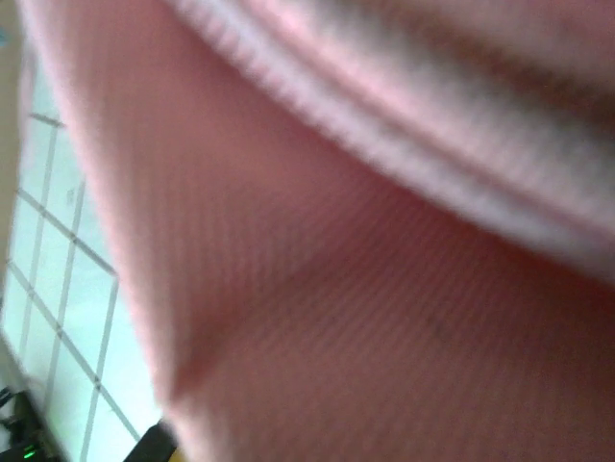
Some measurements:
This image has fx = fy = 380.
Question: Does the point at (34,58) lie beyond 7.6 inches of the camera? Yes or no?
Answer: Yes.

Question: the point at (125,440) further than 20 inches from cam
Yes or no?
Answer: No.

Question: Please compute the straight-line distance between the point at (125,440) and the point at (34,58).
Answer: Approx. 18.2 inches.

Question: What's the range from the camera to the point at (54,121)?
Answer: Approx. 16.5 inches.

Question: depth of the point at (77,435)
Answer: Approx. 13.9 inches.

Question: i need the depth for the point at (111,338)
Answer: Approx. 12.4 inches.

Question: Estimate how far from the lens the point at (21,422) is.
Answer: Approx. 16.3 inches.

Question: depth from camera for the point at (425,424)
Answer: Approx. 2.3 inches.

